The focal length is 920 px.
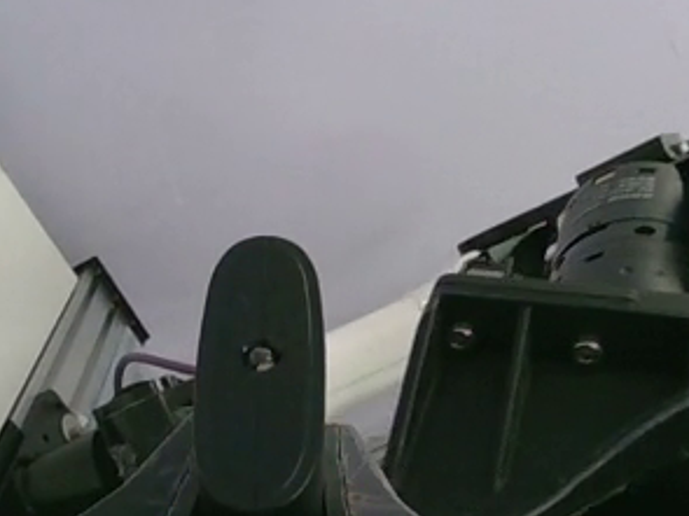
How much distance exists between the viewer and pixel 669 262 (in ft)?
0.868

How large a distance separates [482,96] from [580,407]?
2.017 feet

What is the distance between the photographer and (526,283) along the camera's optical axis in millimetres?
220

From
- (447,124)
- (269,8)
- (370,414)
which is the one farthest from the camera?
(447,124)

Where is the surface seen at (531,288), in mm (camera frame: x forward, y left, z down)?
(220, -44, 7)

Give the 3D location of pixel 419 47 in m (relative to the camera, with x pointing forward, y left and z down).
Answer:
(0.771, -0.060, -0.171)

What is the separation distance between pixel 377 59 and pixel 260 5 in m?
0.104

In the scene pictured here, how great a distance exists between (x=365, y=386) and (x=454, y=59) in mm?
350

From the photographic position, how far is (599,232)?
0.289 m

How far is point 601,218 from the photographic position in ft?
0.971

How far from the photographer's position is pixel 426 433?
0.203 m

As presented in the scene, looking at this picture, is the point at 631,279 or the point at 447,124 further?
the point at 447,124

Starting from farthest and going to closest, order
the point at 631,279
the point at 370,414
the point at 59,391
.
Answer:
the point at 59,391 > the point at 370,414 > the point at 631,279

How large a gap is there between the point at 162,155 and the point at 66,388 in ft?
0.733

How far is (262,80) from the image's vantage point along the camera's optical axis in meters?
0.769

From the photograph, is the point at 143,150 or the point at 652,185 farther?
the point at 143,150

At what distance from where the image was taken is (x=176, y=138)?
0.781 meters

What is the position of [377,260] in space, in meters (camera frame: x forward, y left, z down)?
(0.846, -0.029, 0.003)

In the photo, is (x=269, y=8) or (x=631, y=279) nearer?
(x=631, y=279)

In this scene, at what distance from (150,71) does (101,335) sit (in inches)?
8.78

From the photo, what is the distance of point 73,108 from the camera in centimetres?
76.3

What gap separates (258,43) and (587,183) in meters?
0.470

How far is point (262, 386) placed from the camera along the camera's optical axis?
9.8 centimetres
